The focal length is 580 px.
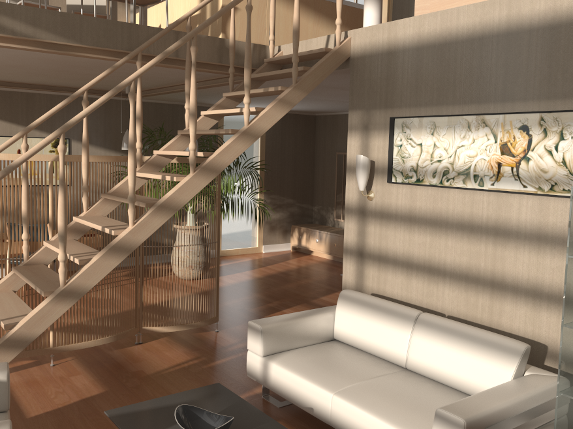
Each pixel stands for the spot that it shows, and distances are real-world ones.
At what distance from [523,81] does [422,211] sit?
1121mm

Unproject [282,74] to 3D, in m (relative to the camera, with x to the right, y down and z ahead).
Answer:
(-0.03, -1.15, 4.73)

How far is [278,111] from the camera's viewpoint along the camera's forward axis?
13.9 feet

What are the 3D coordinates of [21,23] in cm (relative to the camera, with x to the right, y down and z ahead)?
(-189, -136, 416)

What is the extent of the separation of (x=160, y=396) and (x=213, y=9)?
4.18 meters

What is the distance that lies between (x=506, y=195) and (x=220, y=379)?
8.00 ft

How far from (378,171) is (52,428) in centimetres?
280

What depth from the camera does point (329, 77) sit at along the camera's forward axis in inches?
205

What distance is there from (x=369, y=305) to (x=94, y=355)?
2397mm

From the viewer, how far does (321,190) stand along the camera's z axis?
33.4 feet

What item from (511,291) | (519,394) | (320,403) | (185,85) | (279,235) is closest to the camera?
(519,394)

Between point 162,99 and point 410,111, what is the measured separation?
4.95 meters

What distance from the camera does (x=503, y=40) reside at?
11.5ft

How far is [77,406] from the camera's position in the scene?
3882mm

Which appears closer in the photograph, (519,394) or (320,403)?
(519,394)

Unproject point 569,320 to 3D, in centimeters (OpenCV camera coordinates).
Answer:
(131, 49, 265)

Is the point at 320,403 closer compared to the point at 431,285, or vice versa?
the point at 320,403

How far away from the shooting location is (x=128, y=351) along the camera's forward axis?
16.2 ft

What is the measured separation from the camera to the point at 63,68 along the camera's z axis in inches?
230

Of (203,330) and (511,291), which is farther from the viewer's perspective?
(203,330)

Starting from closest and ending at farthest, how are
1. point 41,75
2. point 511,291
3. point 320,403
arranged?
point 320,403, point 511,291, point 41,75

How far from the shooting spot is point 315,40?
195 inches

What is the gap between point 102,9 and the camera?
6.71 meters
